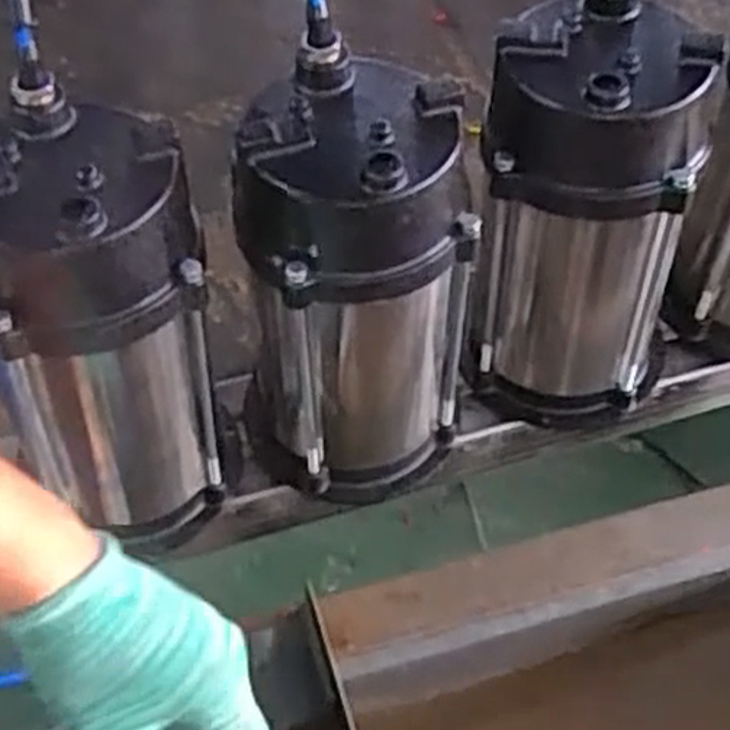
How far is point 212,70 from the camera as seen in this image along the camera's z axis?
94.5cm

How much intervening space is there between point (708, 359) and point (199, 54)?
0.520 m

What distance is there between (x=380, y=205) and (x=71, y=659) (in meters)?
0.243

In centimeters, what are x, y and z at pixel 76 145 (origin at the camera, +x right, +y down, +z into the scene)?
(-14.1, -10.7, 50.5)

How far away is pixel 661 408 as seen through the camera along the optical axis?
755 millimetres

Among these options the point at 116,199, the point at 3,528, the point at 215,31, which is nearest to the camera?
the point at 3,528

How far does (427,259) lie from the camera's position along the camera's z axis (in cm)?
51.8

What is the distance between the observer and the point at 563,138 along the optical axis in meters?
0.549

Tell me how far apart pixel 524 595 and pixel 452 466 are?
11.4 centimetres

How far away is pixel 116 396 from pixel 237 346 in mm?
208

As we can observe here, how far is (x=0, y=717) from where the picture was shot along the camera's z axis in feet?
4.406

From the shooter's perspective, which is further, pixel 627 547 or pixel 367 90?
pixel 627 547

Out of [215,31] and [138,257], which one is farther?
[215,31]

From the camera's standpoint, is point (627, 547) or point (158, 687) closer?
point (158, 687)

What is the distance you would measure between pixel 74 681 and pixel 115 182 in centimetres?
22.4

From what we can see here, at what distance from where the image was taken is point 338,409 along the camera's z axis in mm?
705

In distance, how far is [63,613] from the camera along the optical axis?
441 mm

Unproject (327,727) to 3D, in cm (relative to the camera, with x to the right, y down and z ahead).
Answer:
(-2.1, 20.1, 57.8)

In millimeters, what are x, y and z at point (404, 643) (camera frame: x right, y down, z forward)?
(23, 166, 622)

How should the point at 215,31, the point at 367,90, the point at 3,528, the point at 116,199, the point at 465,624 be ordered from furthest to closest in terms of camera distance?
the point at 215,31, the point at 465,624, the point at 367,90, the point at 116,199, the point at 3,528

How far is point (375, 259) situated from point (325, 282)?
27mm

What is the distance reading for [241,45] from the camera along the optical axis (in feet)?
3.107

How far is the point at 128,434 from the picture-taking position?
58.4cm
